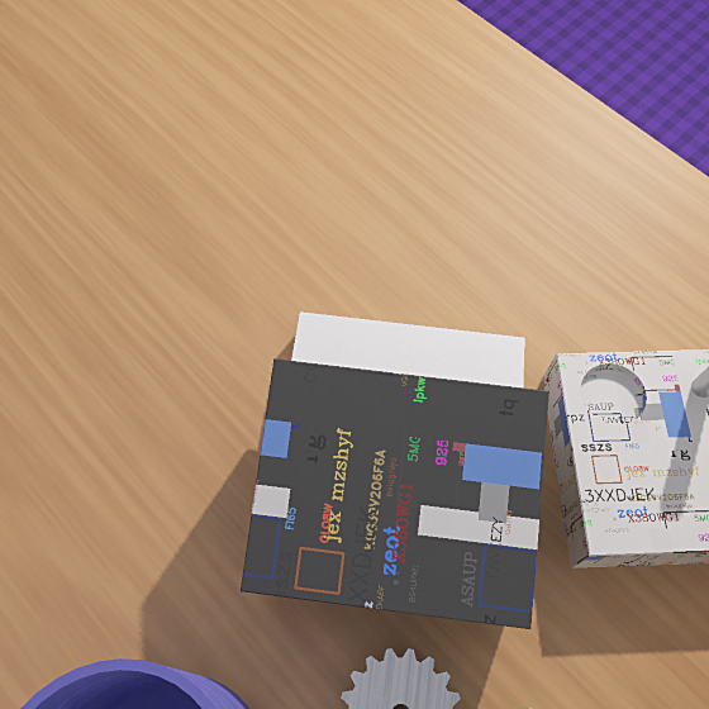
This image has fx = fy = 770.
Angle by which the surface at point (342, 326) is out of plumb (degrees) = 90
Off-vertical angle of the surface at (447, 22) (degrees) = 90
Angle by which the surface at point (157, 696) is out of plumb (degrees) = 90
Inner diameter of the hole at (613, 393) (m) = 0.028
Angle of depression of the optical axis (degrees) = 65
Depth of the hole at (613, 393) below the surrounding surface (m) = 0.005
